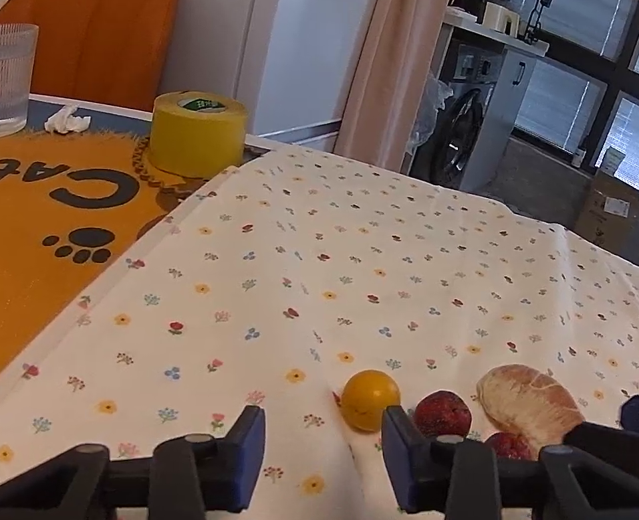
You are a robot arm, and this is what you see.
Seen from the camera, the spot at pixel (406, 136) lies at a depth of 1265 mm.
Comparing the spot at pixel (51, 227) with the spot at pixel (474, 166), the object at greater depth is the spot at pixel (474, 166).
The spot at pixel (91, 230) has a depth from the camera of 287 mm.
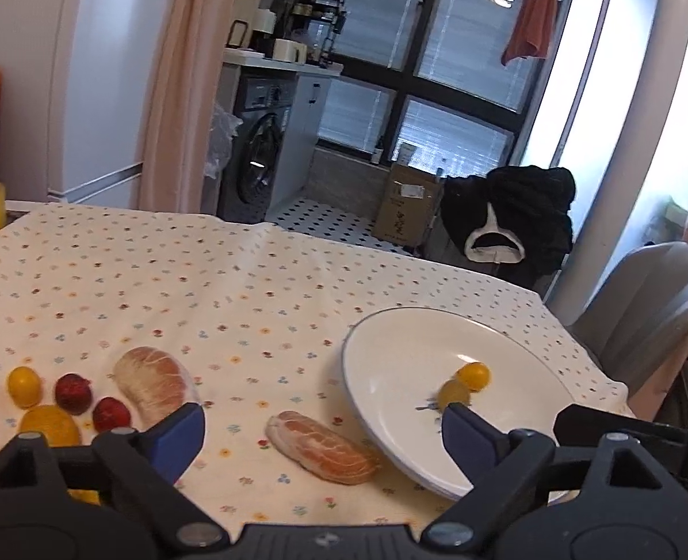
Seen from the camera, the spot at pixel (251, 320) lies at a depth of 360 mm.
Comparing the spot at pixel (388, 114) with the spot at pixel (513, 214), the object at greater depth is the spot at pixel (388, 114).
The spot at pixel (635, 188) has a depth from the camera of 1060 mm.
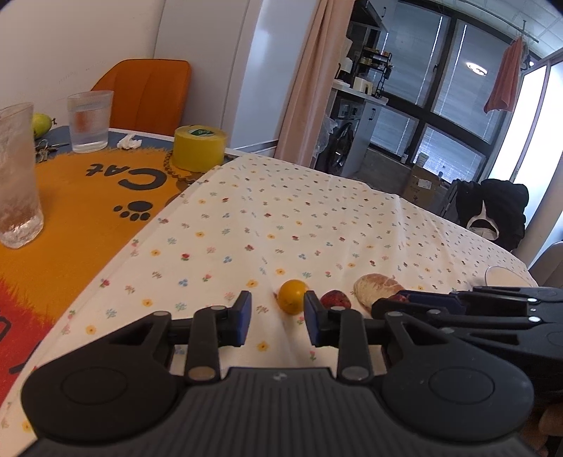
Seen from the camera, the spot at pixel (369, 69) lies at a depth of 2219 mm.
Comparing the spot at pixel (284, 150) with the spot at pixel (98, 106), the object at greater depth is the spot at pixel (284, 150).
The spot at pixel (309, 278) has a depth from the camera of 231 mm.
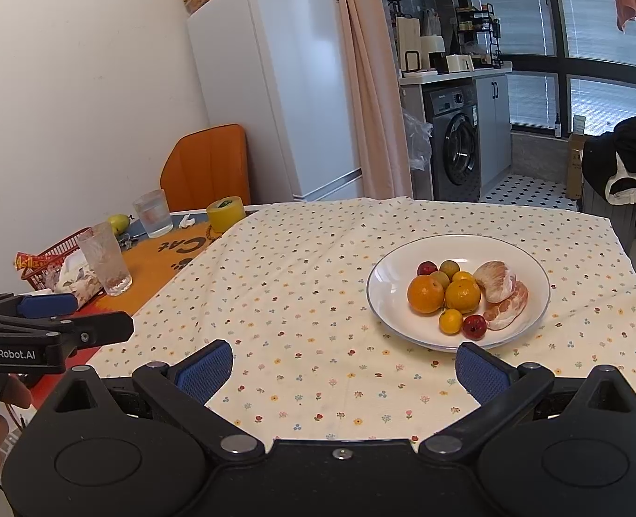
Seen from the camera, the spot at pixel (282, 142) lies at a depth of 1143 mm.
Comparing the spot at pixel (594, 46) with the spot at pixel (501, 295), the object at greater depth is the spot at pixel (594, 46).
The spot at pixel (543, 121) has a depth from the camera of 2195 mm.
